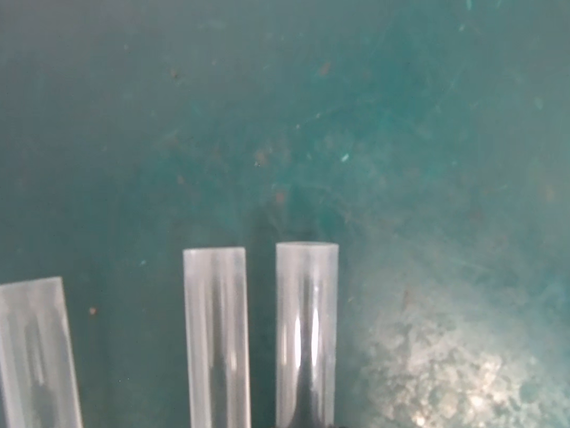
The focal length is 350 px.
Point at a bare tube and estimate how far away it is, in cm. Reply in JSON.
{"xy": [212, 268], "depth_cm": 9.2}
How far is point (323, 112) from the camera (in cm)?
9.2
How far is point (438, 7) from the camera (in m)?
0.092
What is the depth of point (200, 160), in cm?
9.2
